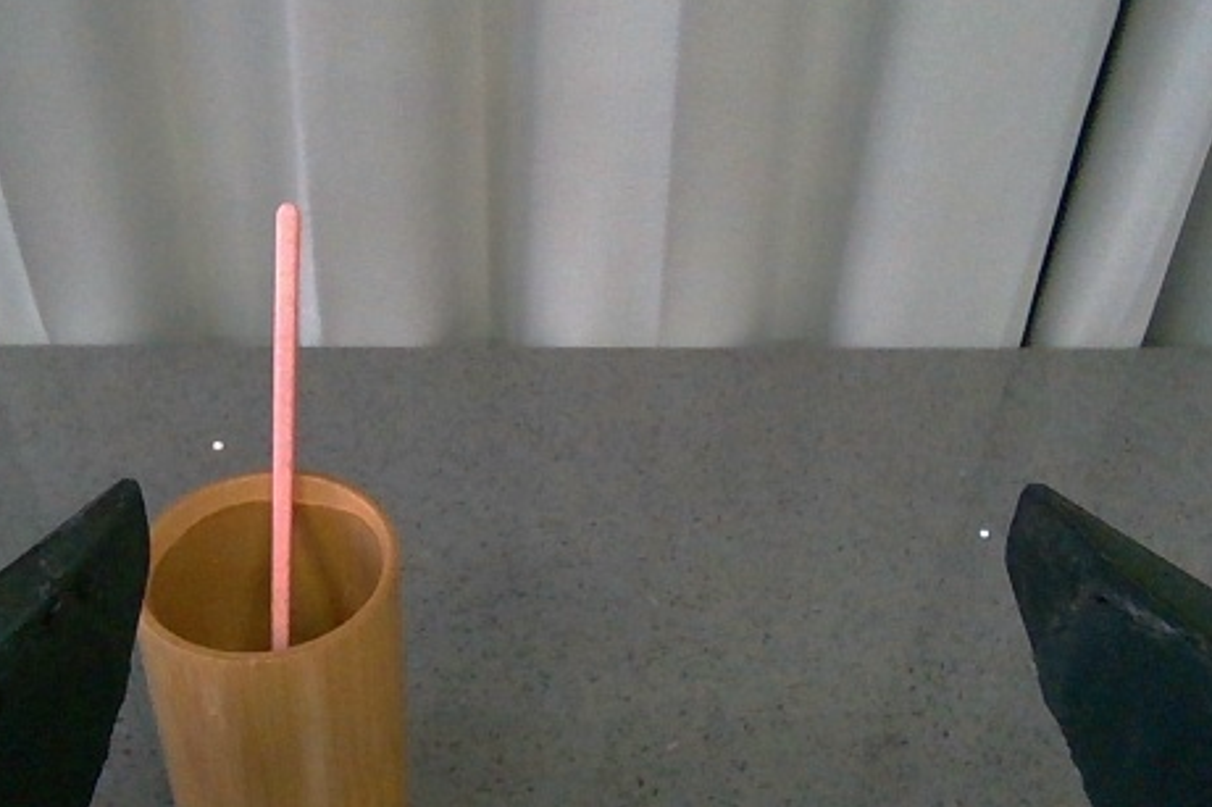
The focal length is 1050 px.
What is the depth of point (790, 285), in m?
0.667
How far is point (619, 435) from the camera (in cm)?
58.0
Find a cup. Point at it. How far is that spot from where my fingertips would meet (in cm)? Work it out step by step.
Where the fingertips would meet: pixel (552, 510), depth ≈ 10.0 cm
Cup: pixel (279, 742), depth ≈ 30.2 cm
Forward = object depth - fingertip depth = 30.2 - 10.0 = 20.2 cm
Right of the fingertips ≈ -6.3 cm
Down from the fingertips ≈ 11.3 cm
Distance = √(forward² + right² + down²) = √(20.2² + (-6.3)² + 11.3²) = 24.0 cm
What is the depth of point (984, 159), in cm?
60.1
